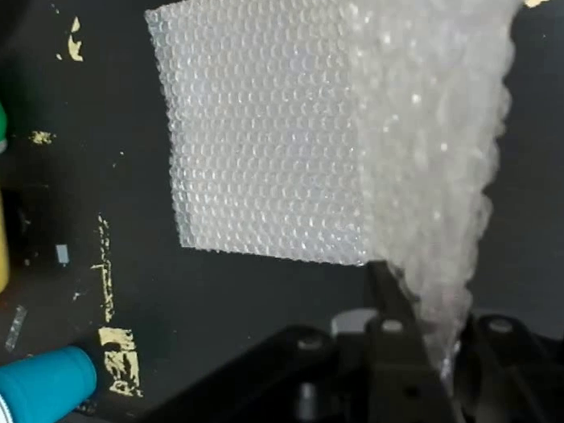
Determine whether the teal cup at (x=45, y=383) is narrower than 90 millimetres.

yes

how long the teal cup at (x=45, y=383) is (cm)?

The overall length of the teal cup at (x=45, y=383) works out to 9.8 centimetres.

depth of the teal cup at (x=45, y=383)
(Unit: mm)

The z-distance from the camera to the teal cup at (x=45, y=383) is 596 millimetres.

